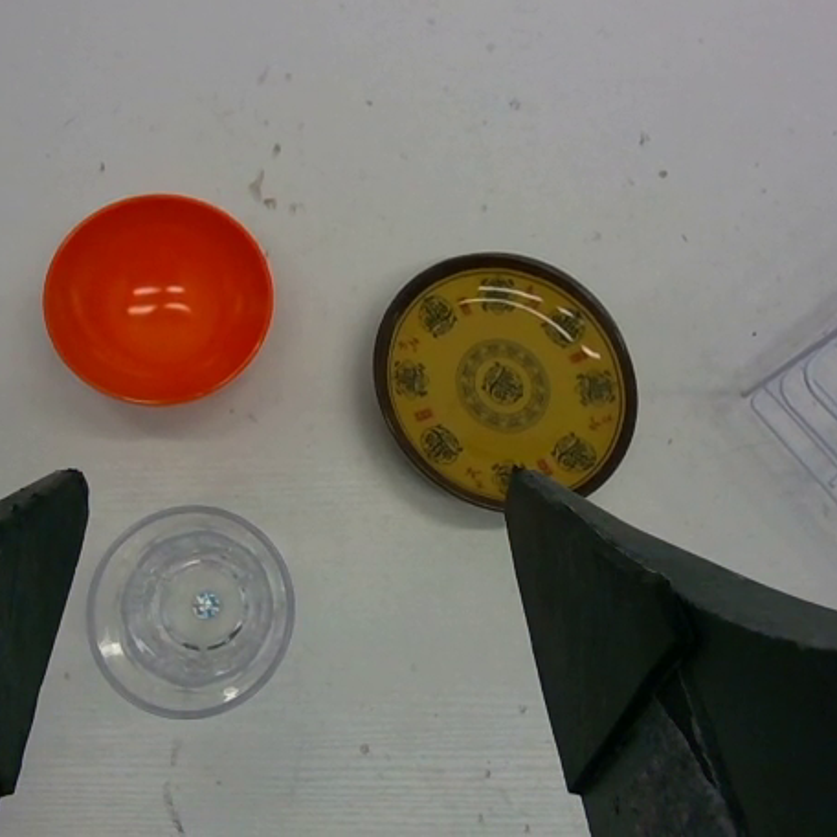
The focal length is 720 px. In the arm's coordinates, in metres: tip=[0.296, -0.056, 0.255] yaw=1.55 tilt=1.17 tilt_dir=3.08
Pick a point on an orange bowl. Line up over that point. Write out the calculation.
Orange bowl: pixel (160, 281)
Where the gripper would land: (266, 593)
Gap right in the picture ≈ -0.061 m
Gap up in the picture ≈ 0.160 m
Picture right, in the arm's axes = (cos(yaw), sin(yaw)) = (cos(1.55), sin(1.55)) = (0.021, 1.000)
Picture up, in the arm's axes = (-sin(yaw), cos(yaw)) = (-1.000, 0.021)
Move = gap right · picture right + gap up · picture up = -0.061 · (0.021, 1.000) + 0.160 · (-1.000, 0.021) = (-0.161, -0.058) m
Target = tip + move = (0.296, -0.056) + (-0.161, -0.058) = (0.135, -0.114) m
Distance to move = √((-0.161)² + (-0.058)²) = 0.171 m
Lined up before the move (within 0.02 m)? 0.171 ≥ 0.02, so no
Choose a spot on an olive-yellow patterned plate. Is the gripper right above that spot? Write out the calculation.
Olive-yellow patterned plate: pixel (503, 364)
Where the gripper would land: (266, 593)
Gap right in the picture ≈ 0.130 m
Gap up in the picture ≈ 0.126 m
Picture right, in the arm's axes = (cos(yaw), sin(yaw)) = (cos(1.55), sin(1.55)) = (0.021, 1.000)
Picture up, in the arm's axes = (-sin(yaw), cos(yaw)) = (-1.000, 0.021)
Move = gap right · picture right + gap up · picture up = 0.130 · (0.021, 1.000) + 0.126 · (-1.000, 0.021) = (-0.123, 0.133) m
Target = tip + move = (0.296, -0.056) + (-0.123, 0.133) = (0.173, 0.077) m
Distance to move = √((-0.123)² + 0.133²) = 0.181 m
Lined up (within 0.02 m)? 0.181 ≥ 0.02, so no
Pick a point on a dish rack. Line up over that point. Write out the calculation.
Dish rack: pixel (834, 401)
Where the gripper would land: (266, 593)
Gap right in the picture ≈ 0.348 m
Gap up in the picture ≈ 0.115 m
Picture right, in the arm's axes = (cos(yaw), sin(yaw)) = (cos(1.55), sin(1.55)) = (0.021, 1.000)
Picture up, in the arm's axes = (-sin(yaw), cos(yaw)) = (-1.000, 0.021)
Move = gap right · picture right + gap up · picture up = 0.348 · (0.021, 1.000) + 0.115 · (-1.000, 0.021) = (-0.108, 0.350) m
Target = tip + move = (0.296, -0.056) + (-0.108, 0.350) = (0.188, 0.294) m
Distance to move = √((-0.108)² + 0.350²) = 0.366 m
Lined up before the move (within 0.02 m)? 0.366 ≥ 0.02, so no
